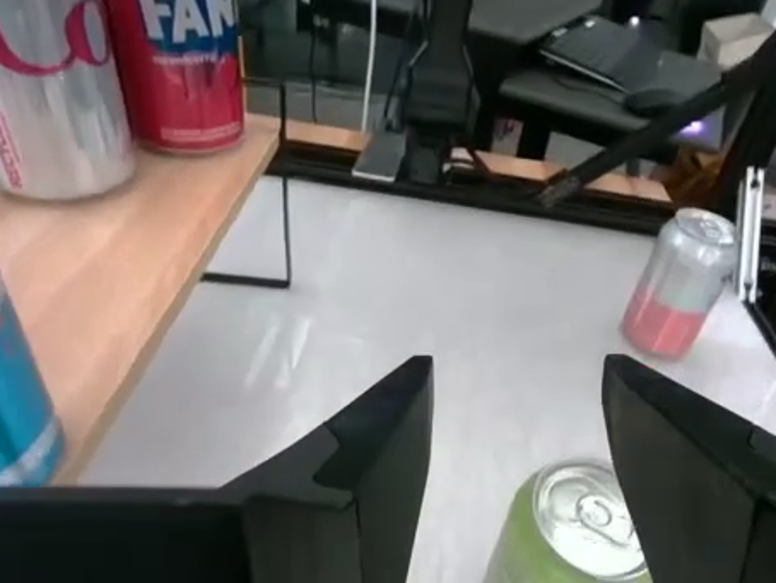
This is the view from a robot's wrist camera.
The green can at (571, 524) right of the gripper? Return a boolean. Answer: True
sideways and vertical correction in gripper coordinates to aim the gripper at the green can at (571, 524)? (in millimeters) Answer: 31 mm right, then 107 mm down
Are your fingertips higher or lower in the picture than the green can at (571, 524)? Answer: Higher
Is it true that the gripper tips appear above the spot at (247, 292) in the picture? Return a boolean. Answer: False
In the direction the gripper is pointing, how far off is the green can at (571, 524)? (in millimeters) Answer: 73 mm
